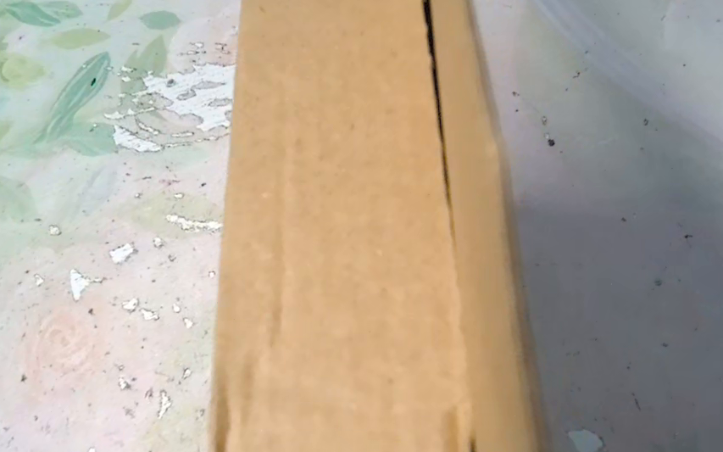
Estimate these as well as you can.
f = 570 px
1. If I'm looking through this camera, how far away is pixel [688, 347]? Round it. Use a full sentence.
Looking through the camera, pixel [688, 347] is about 23 centimeters away.
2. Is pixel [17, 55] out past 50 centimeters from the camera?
no
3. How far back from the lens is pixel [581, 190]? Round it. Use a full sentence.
The distance between the lens and pixel [581, 190] is 28 centimeters.
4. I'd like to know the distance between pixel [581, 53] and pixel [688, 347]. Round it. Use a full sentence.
The segment joining pixel [581, 53] and pixel [688, 347] has a length of 16 centimeters.
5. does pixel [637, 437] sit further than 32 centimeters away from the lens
no
